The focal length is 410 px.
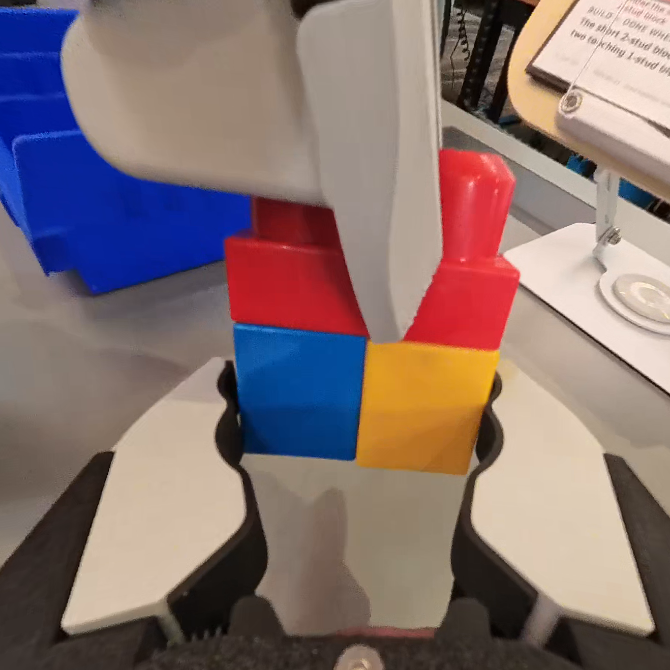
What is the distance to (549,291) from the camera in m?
0.35

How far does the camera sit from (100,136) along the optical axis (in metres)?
0.08

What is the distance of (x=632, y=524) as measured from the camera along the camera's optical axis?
64mm

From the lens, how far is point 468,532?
66 mm

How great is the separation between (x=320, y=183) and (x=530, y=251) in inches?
14.81

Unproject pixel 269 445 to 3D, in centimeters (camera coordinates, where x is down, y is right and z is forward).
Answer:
(3.2, -1.8, 11.4)

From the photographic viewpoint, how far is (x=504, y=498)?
0.07 m

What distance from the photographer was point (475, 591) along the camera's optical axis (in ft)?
0.22

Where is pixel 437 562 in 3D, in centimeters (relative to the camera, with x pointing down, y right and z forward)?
(11.2, 5.1, 18.3)

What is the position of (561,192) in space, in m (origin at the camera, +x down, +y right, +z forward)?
(-0.165, 0.275, 0.498)

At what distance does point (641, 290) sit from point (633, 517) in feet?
1.19

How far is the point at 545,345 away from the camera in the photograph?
30.2 centimetres

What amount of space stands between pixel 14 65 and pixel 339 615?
43.9 centimetres

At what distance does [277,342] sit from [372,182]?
0.157 feet

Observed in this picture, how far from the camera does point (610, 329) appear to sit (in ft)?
1.04

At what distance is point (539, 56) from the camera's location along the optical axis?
28.9cm

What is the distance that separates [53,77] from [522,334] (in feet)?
1.38
